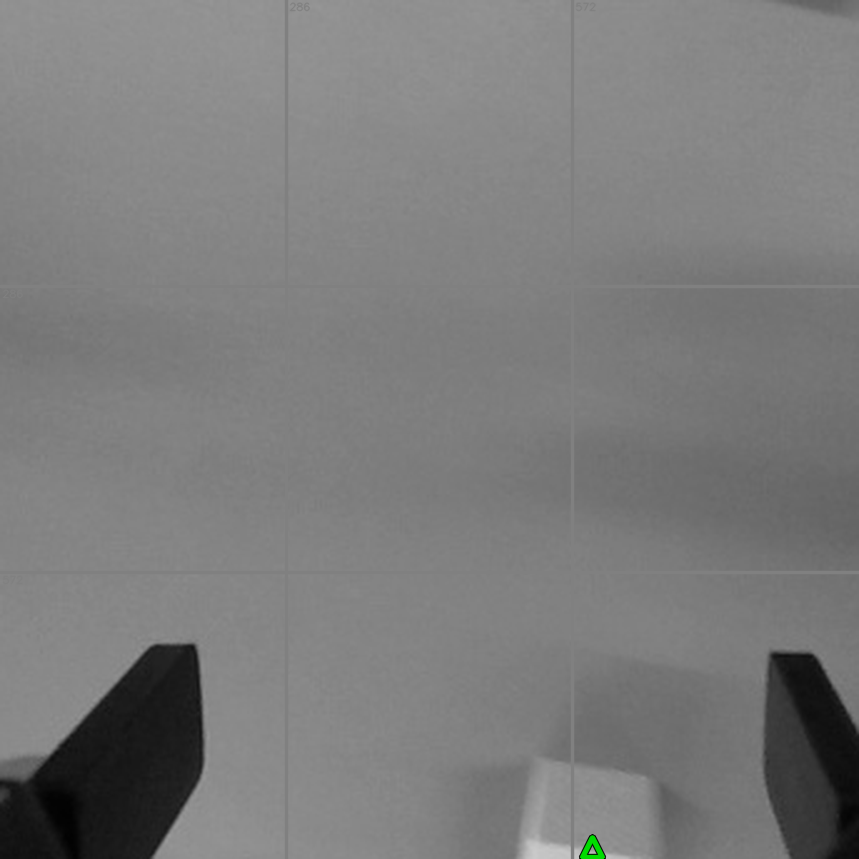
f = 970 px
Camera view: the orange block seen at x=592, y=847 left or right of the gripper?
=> right
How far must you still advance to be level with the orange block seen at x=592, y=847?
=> 26.0cm
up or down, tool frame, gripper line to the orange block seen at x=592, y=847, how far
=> 21.8cm down
